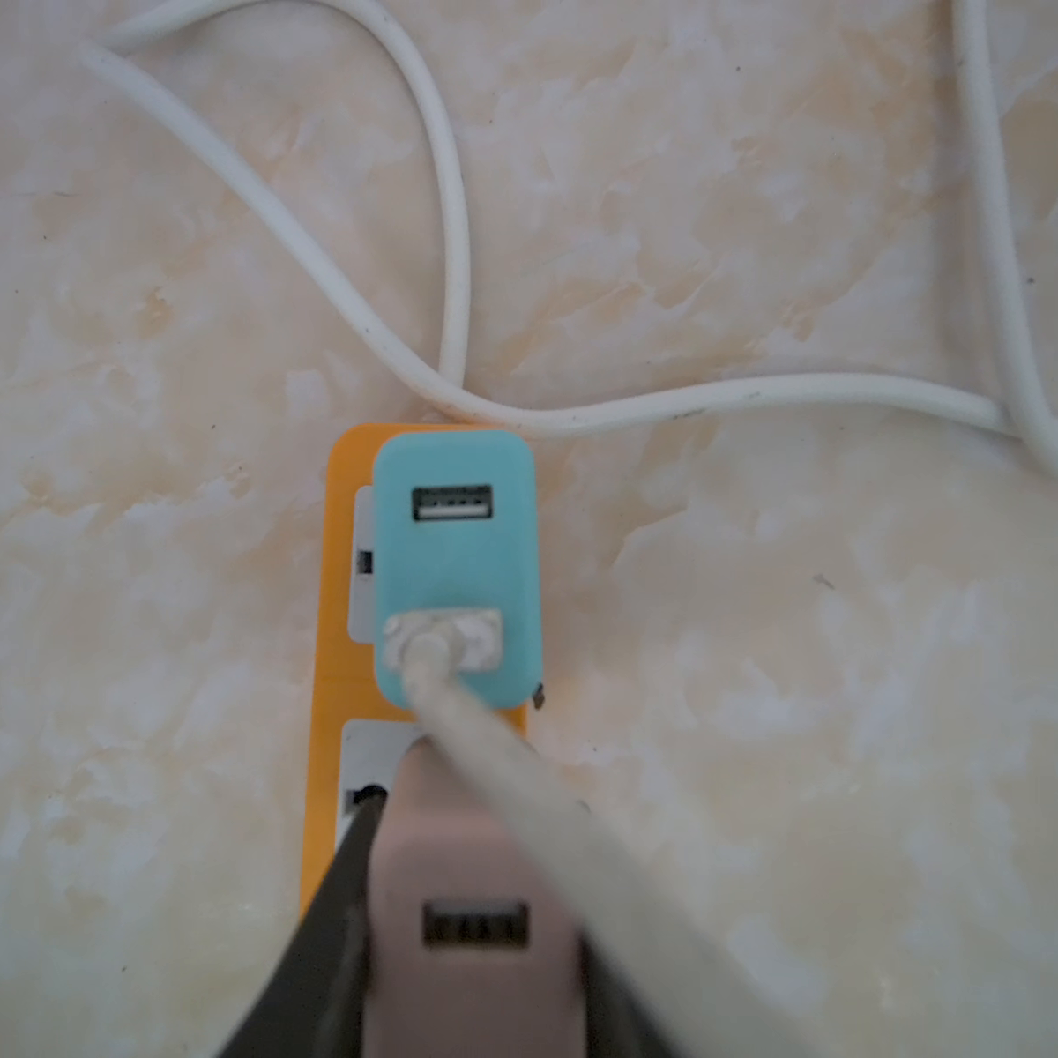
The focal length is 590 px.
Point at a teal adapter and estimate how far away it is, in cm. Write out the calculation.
Pixel: (451, 479)
Endpoints: (372, 573), (538, 567)
Span in pixels = √((538 − 372)² + (573 − 567)²) = 166 px
Actual span ≈ 2.8 cm
Distance = focal length × actual span ÷ span in pixels = 590 × 2.8 ÷ 166 = 10.0 cm
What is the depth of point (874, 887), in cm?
14.7
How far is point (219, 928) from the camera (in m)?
0.158
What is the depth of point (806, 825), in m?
0.150
